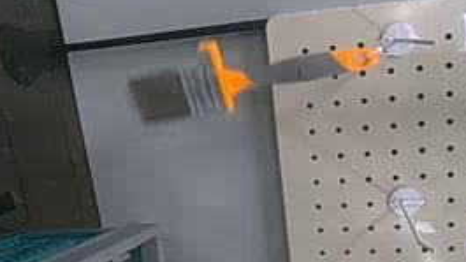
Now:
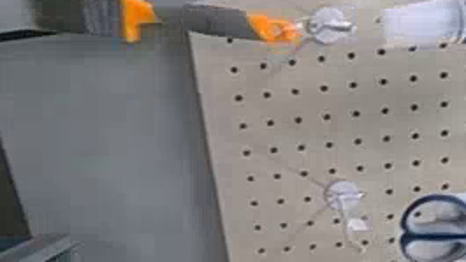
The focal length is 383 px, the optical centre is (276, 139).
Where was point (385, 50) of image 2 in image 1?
[453, 63]
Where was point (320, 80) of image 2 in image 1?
[389, 90]
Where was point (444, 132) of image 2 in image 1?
out of view
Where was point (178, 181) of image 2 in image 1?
[244, 183]
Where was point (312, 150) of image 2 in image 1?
[377, 157]
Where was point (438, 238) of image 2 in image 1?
out of view
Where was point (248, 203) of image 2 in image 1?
[312, 206]
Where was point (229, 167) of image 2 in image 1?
[296, 171]
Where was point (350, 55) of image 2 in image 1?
[419, 67]
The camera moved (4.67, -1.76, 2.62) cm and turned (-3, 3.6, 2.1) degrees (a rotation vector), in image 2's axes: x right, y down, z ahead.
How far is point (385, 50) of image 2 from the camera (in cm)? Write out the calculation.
Match in image 1: (453, 63)
Lens distortion: small
Without the rotation = (453, 63) rotated by (3, -3.6, -2.1) degrees = (423, 38)
Parallax in x = 423 - 385 = 38 px
Pixels from centre = 423 - 276 = 147 px
Depth = (focal length * move right - pixels from centre * move ahead) / parallax = (383 * 4.67 - 147 * 2.62) / 38 = (1788.61 - 385.14) / 38 = 1403.47 / 38 = 36.9 cm
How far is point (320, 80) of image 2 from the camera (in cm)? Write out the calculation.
Match in image 1: (389, 90)
Lens distortion: small
Without the rotation = (389, 90) rotated by (3, -3.6, -2.1) degrees = (362, 67)
Parallax in x = 362 - 320 = 42 px
Pixels from centre = 362 - 276 = 86 px
Depth = (focal length * move right - pixels from centre * move ahead) / parallax = (383 * 4.67 - 86 * 2.62) / 42 = (1788.61 - 225.32) / 42 = 1563.29 / 42 = 37.2 cm
